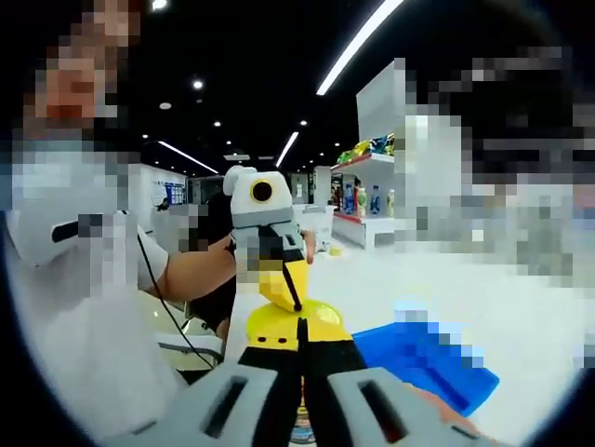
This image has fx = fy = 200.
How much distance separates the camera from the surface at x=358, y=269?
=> I'd estimate 30.6 inches.
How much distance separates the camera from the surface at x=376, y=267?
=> I'd estimate 31.2 inches.
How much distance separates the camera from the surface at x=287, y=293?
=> I'd estimate 6.5 inches.
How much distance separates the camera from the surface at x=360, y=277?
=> I'd estimate 27.2 inches.
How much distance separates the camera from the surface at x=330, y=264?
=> I'd estimate 33.3 inches.
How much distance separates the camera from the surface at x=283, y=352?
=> I'd estimate 2.7 inches.
